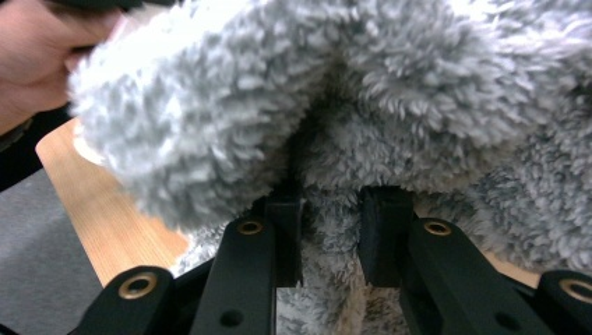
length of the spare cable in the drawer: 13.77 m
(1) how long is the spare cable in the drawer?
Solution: the spare cable in the drawer is 13.77 m long.
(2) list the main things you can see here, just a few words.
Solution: fluffy grey fabric, black gripper jaws, a hand, wooden surface, grey floor
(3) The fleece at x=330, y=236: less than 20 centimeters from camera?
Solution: yes
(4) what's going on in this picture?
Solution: a black two-jawed gripper is up close to a bunched fluffy grey fabric over a wooden surface, with part of a person's hand at the upper left.
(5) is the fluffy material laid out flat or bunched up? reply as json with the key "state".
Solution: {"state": "bunched up"}
